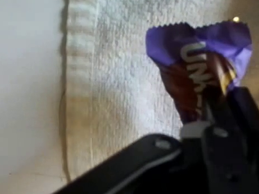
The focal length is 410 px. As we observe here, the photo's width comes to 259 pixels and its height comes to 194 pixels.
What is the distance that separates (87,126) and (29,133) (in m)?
0.033

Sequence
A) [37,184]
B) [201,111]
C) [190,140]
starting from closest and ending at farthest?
[190,140] → [201,111] → [37,184]

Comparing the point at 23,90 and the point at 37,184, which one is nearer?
the point at 23,90

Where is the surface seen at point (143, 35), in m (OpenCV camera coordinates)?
(0.008, -0.033, 0.221)

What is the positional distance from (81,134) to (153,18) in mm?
79

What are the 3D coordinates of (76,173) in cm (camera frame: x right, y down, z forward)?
(-3.1, 4.5, 25.0)

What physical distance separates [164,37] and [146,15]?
0.052 metres

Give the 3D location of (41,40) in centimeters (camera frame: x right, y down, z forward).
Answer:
(-4.6, -3.1, 22.1)

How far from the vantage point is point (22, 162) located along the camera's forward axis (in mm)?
248

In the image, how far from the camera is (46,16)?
0.216 metres

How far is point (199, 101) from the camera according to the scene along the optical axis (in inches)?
6.56

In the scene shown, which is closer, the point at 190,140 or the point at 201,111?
the point at 190,140

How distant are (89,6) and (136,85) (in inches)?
2.03

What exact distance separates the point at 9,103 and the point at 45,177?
0.051 metres

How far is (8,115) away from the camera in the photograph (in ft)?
0.775

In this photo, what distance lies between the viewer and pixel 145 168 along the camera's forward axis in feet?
0.361

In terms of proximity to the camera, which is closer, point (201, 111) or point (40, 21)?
point (201, 111)

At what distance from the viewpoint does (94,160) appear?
9.73 inches

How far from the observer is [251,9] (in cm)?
21.9

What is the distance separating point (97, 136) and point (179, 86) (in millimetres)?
85

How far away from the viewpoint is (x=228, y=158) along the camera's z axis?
0.353 ft

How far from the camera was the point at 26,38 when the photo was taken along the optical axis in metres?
0.220

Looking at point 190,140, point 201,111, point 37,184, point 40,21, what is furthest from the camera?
point 37,184
